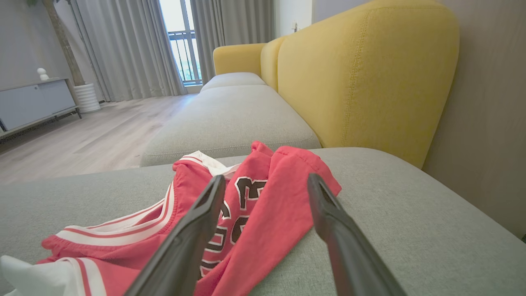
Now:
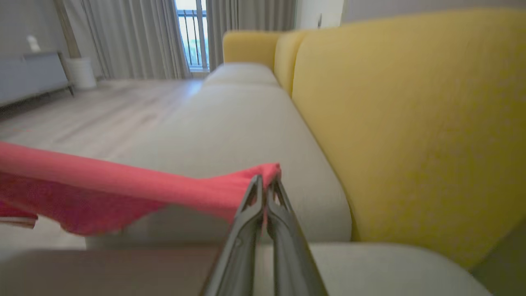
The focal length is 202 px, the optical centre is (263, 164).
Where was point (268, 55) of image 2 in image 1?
[255, 64]
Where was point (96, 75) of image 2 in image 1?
[98, 99]
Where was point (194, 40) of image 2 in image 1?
[186, 60]
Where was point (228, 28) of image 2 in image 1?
[216, 46]
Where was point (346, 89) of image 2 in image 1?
[310, 67]
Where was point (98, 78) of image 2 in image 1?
[100, 102]
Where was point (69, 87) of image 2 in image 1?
[76, 110]
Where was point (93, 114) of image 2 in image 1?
[104, 129]
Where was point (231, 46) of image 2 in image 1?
[221, 58]
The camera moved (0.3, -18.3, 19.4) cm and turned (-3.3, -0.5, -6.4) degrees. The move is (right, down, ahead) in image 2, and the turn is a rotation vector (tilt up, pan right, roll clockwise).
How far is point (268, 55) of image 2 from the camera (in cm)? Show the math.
In image 1: (255, 64)
Lens distortion: small
Corrected for the turn = (255, 64) rotated by (3.3, 0.5, 6.4) degrees = (269, 49)
Parallax in y = 49 − 55 = -6 px, too small to triangulate
Depth ≈ 223.8 cm
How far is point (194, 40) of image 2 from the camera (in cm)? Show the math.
In image 1: (186, 60)
Lens distortion: small
Corrected for the turn = (186, 60) rotated by (3.3, 0.5, 6.4) degrees = (199, 37)
Parallax in x = 199 − 194 = 5 px, too small to triangulate
Depth ≈ 306.7 cm
